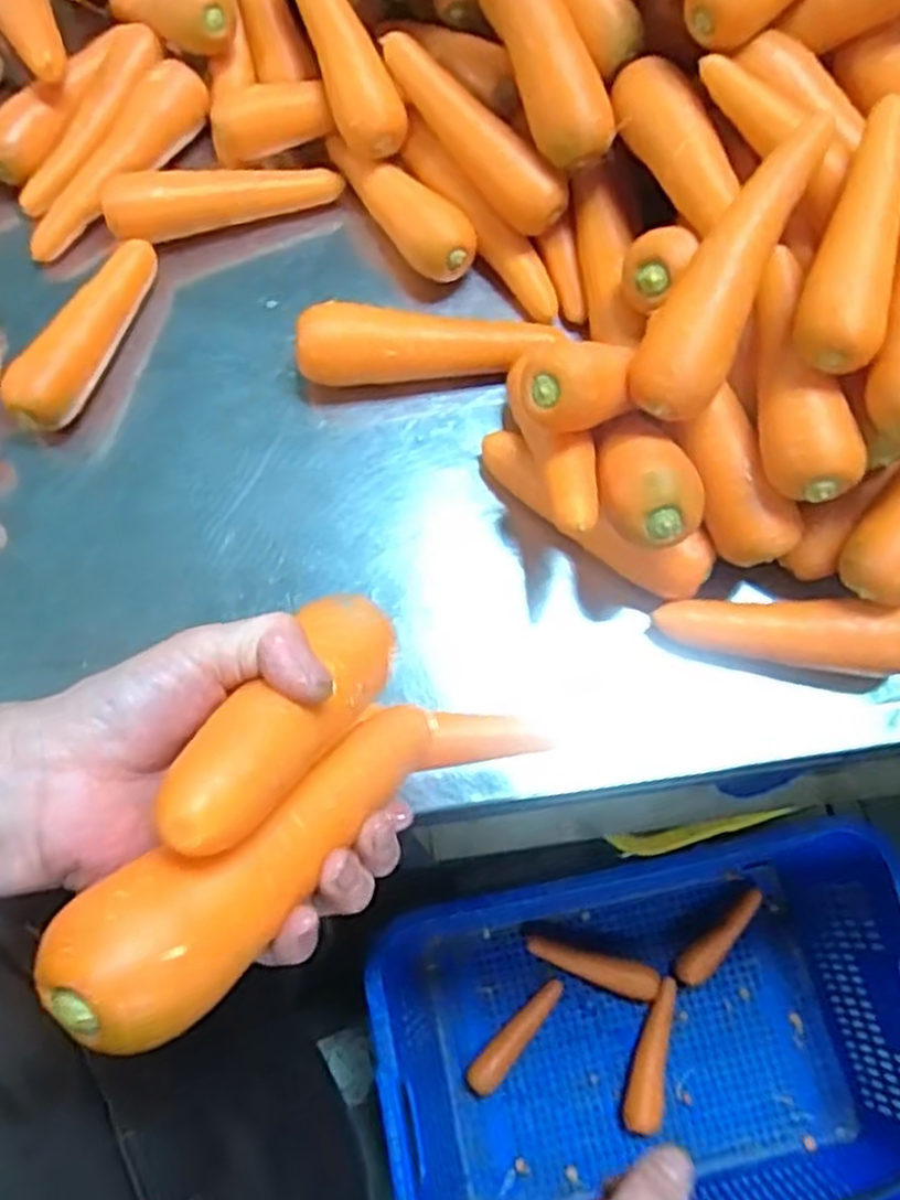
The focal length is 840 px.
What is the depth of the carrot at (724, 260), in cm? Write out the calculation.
Edges: (812, 119), (679, 421)
Real span ≈ 17.5 cm
Apparent span = √((812 − 679)² + (421 − 119)²) = 330 px
Distance from the camera = focal length × real span / apparent span = 840 × 17.5 / 330 = 44.5 cm
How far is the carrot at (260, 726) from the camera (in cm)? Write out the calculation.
Edges: (377, 606), (170, 851)
Real span ≈ 11.3 cm
Apparent span = √((377 − 170)² + (851 − 606)²) = 321 px
Distance from the camera = focal length × real span / apparent span = 840 × 11.3 / 321 = 29.6 cm
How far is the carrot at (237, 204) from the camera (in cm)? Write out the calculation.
Edges: (101, 203), (342, 195)
Real span ≈ 18.1 cm
Apparent span = √((342 − 101)² + (203 − 195)²) = 241 px
Distance from the camera = focal length × real span / apparent span = 840 × 18.1 / 241 = 63.1 cm
